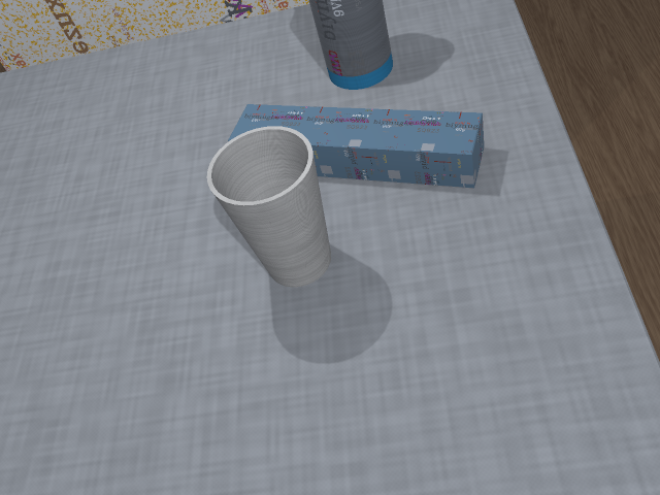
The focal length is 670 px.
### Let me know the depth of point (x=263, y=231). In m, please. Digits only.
0.434

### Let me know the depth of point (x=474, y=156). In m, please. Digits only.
0.502

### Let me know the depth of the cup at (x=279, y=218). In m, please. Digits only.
0.424

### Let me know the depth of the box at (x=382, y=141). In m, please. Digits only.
0.517

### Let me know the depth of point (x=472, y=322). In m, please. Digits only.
0.446

